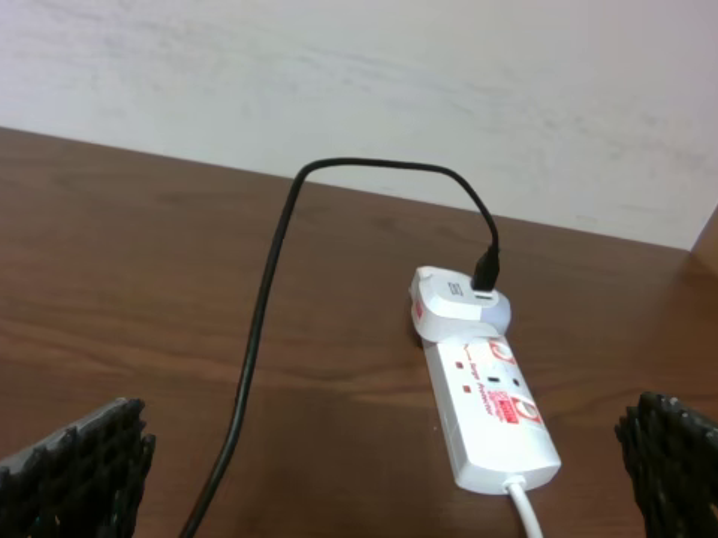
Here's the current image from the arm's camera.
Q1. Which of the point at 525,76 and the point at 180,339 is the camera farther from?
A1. The point at 525,76

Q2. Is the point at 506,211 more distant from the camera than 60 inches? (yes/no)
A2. No

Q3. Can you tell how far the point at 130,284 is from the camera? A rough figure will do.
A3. 15 inches

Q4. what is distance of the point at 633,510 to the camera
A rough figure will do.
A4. 11 inches

